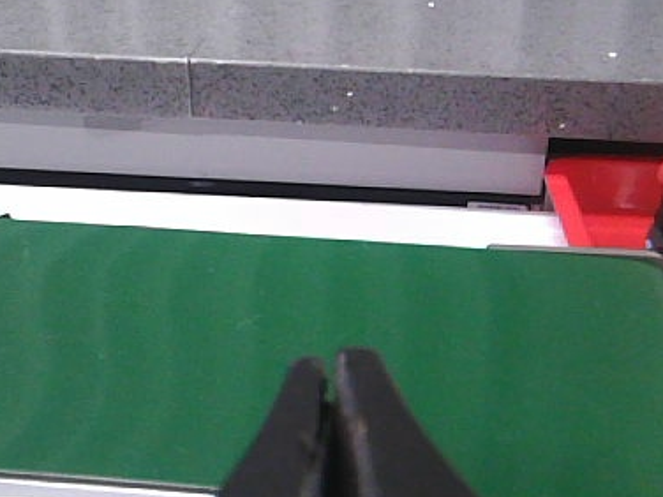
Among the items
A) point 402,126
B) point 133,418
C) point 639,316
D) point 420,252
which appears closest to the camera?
point 133,418

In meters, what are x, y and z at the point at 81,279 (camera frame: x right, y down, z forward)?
(-0.098, 0.012, 0.344)

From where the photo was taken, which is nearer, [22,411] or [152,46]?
[22,411]

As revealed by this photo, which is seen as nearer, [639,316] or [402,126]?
[639,316]

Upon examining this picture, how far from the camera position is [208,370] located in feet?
0.97

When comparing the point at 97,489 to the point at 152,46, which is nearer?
the point at 97,489

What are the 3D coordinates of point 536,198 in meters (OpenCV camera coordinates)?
(0.131, -0.032, 0.548)

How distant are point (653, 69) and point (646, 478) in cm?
31.7

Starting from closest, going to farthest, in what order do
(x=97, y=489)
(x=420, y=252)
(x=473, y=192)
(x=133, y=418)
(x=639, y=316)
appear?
1. (x=97, y=489)
2. (x=133, y=418)
3. (x=639, y=316)
4. (x=420, y=252)
5. (x=473, y=192)

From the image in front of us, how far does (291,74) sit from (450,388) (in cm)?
26.7

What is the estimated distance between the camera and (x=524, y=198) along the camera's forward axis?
550mm

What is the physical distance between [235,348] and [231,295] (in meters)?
0.03

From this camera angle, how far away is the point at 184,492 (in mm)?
250

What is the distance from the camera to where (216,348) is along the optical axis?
0.31 meters

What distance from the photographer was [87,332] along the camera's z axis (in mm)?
314

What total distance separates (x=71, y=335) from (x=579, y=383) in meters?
0.18

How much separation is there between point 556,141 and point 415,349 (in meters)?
0.26

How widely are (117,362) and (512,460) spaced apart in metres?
0.13

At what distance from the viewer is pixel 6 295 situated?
33.4 centimetres

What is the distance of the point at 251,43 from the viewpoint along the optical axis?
0.53m

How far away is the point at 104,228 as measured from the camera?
0.38 m

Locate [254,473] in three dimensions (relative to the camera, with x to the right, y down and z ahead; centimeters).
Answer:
(-0.7, 2.2, 8.6)

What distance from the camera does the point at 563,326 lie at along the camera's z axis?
31.9 cm
